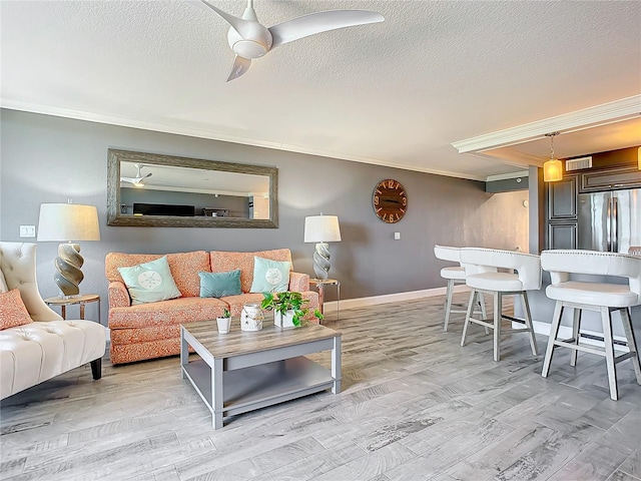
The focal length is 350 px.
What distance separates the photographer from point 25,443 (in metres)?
1.77

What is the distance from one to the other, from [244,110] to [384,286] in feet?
11.5

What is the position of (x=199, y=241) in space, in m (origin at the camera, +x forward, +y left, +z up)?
(4.15, 1.44, -0.01)

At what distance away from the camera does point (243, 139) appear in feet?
14.3

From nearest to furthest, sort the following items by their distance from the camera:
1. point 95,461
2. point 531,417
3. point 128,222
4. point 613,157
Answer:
1. point 95,461
2. point 531,417
3. point 128,222
4. point 613,157

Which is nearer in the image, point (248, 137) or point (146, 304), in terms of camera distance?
point (146, 304)

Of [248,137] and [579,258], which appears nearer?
[579,258]

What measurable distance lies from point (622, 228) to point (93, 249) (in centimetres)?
623

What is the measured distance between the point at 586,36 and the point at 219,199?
144 inches

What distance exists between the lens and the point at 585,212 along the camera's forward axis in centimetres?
473

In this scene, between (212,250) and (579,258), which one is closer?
(579,258)

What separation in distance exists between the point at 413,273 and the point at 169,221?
3996 millimetres

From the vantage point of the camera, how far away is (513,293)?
10.1 feet

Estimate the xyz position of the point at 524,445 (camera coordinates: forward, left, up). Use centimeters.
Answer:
(176, -103, -104)

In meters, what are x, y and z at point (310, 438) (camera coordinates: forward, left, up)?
(1.83, 0.05, -1.04)

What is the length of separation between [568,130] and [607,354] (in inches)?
92.7

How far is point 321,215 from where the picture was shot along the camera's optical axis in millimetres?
4645

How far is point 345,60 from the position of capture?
8.05 ft

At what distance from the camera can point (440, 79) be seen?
2.72m

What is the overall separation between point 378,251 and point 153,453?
172 inches

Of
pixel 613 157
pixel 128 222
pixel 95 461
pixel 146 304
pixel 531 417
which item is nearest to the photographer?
pixel 95 461

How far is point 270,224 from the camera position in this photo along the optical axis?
4574mm

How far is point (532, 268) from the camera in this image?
2.95 metres
